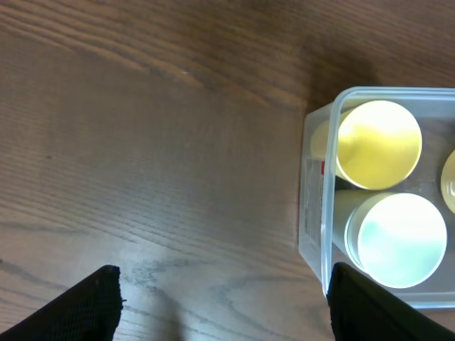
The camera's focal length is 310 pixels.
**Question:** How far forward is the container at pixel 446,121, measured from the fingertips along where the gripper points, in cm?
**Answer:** roughly 27.4 cm

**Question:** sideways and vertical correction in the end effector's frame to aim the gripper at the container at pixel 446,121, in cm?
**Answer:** 26.6 cm to the right, 3.3 cm down

